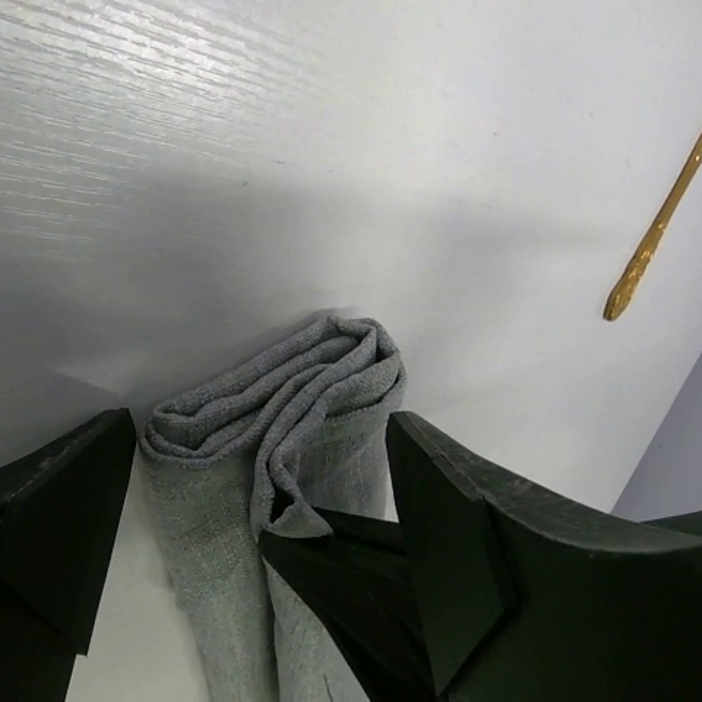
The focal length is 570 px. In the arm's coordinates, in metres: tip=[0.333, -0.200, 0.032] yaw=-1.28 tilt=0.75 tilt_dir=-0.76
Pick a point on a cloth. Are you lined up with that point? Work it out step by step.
Cloth: pixel (278, 439)
Going straight down, the gripper lands at: (213, 386)
Offset right in the image ≈ 0.011 m
Offset up in the image ≈ -0.015 m
Image right, in the arm's axes = (cos(yaw), sin(yaw)) = (cos(-1.28), sin(-1.28)) = (0.287, -0.958)
Image up, in the arm's axes = (-sin(yaw), cos(yaw)) = (0.958, 0.287)
Move = offset right × image right + offset up × image up = 0.011 × (0.287, -0.958) + (-0.015) × (0.958, 0.287) = (-0.011, -0.015) m
Target = tip + move = (0.333, -0.200) + (-0.011, -0.015) = (0.322, -0.215) m
Distance to move = √((-0.011)² + (-0.015)²) = 0.019 m
Lined up (within 0.02 m)? 0.019 < 0.02, so yes
